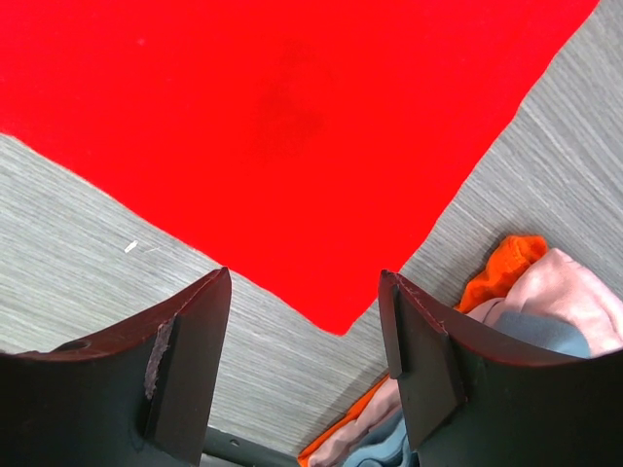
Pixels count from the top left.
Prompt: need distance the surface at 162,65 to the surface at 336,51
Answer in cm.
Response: approximately 8.2 cm

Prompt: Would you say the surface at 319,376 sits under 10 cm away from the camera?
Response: no

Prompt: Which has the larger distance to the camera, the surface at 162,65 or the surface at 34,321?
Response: the surface at 34,321

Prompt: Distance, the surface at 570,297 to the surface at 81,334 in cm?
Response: approximately 27.7 cm

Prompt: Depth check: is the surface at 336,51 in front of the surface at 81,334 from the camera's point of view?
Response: yes

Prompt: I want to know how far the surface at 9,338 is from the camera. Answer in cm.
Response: approximately 21.3 cm

